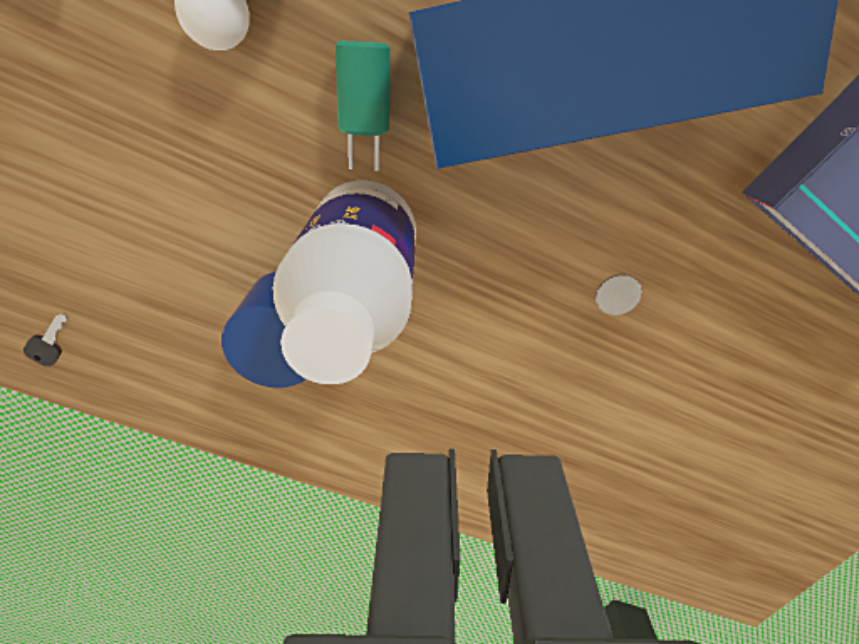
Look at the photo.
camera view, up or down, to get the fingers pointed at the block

Up

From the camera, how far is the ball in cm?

~20.4cm

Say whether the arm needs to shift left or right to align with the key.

Left

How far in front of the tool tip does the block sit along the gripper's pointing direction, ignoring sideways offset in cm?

~11.6cm

